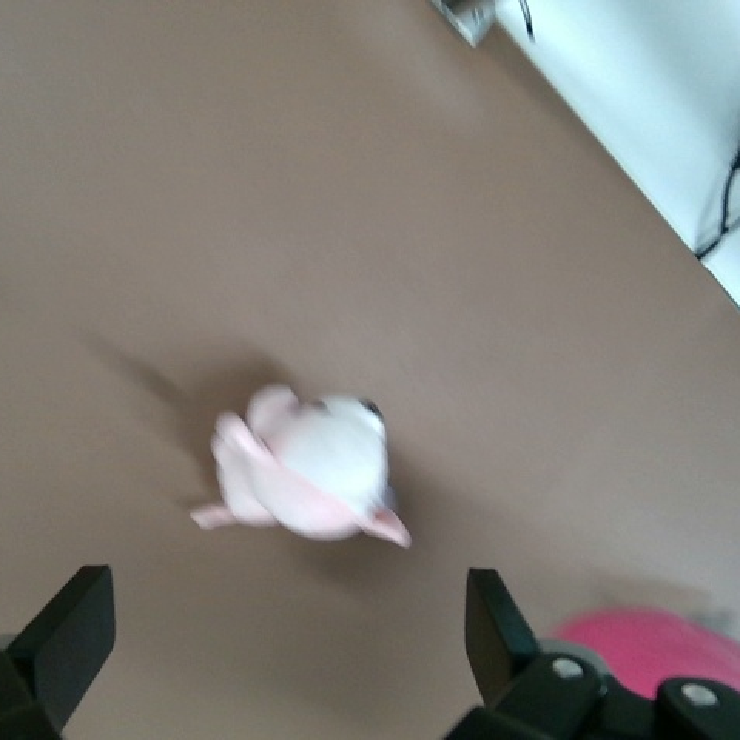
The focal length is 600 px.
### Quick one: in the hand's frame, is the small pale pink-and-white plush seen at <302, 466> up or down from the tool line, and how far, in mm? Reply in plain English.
The TCP, moving up or down in the gripper's frame to center on the small pale pink-and-white plush seen at <302, 466>, needs to go 23 mm down.

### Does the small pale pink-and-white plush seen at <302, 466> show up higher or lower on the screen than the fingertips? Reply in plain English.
In the image, the small pale pink-and-white plush seen at <302, 466> appears higher than the fingertips.

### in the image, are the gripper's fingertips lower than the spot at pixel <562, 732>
No.

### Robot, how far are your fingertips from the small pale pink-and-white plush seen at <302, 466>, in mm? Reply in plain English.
Measured from the fingertips, the small pale pink-and-white plush seen at <302, 466> is 253 mm away.

